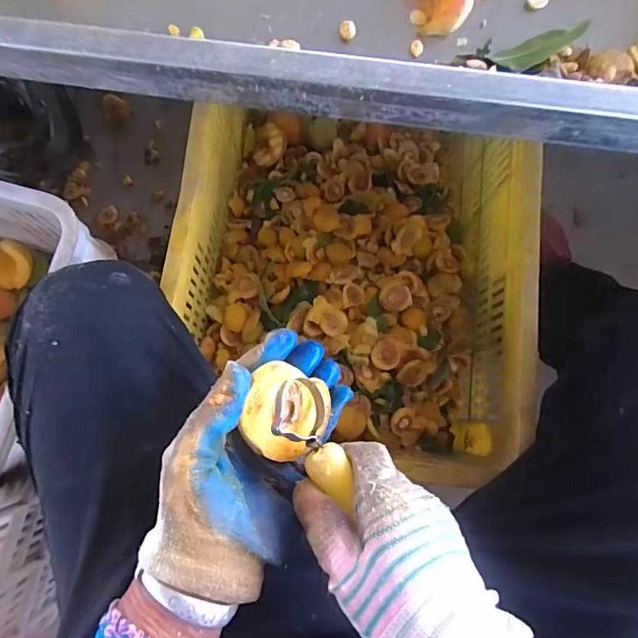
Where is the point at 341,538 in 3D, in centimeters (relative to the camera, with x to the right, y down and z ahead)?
(1.2, 11.7, 24.2)

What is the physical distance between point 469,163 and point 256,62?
441 mm

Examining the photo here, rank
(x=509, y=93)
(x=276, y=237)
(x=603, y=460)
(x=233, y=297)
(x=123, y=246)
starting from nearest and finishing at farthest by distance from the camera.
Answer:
(x=509, y=93), (x=603, y=460), (x=233, y=297), (x=276, y=237), (x=123, y=246)

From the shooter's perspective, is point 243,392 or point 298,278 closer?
point 243,392

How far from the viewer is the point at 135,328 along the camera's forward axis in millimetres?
330

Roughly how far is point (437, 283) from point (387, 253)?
0.238 ft

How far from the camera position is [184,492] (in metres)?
0.23

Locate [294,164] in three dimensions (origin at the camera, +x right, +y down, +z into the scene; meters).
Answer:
(-0.038, -0.228, 0.676)

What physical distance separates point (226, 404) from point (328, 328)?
0.27 meters

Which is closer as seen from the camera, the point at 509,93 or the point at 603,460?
the point at 509,93

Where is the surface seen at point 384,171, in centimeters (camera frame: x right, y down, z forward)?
(9.0, -21.0, 65.9)

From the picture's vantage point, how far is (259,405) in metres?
0.27

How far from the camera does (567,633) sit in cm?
30.9

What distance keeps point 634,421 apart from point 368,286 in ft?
0.98

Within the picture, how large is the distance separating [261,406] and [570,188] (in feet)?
2.30

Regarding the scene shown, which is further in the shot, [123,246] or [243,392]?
[123,246]

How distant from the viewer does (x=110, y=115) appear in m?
0.74

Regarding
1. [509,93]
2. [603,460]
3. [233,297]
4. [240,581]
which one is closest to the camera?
[240,581]

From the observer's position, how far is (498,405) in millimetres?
458

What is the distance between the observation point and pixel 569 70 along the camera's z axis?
1.119 ft

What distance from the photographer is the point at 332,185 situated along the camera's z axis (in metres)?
0.65

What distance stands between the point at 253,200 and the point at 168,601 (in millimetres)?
513

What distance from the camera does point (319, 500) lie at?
0.26 m
